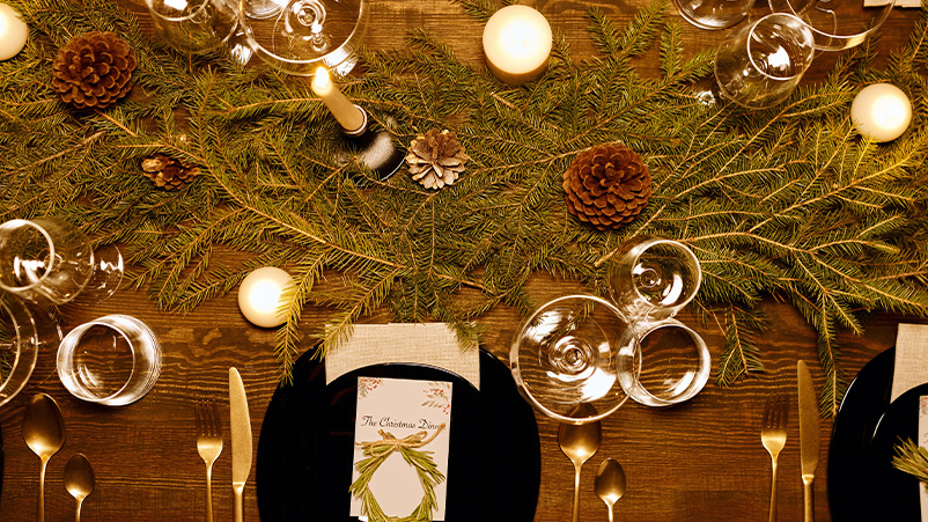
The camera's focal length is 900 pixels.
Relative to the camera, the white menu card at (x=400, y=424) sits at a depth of 82 centimetres.
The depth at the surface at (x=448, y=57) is 84 centimetres.
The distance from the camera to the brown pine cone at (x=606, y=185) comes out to 78 centimetres.
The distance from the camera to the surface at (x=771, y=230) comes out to 80 centimetres.
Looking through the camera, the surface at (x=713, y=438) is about 83 centimetres away.
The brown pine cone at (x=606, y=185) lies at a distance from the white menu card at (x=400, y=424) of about 29 centimetres.
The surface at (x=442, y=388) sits 82 centimetres from the camera.
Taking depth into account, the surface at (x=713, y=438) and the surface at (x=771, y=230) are 20 centimetres apart.
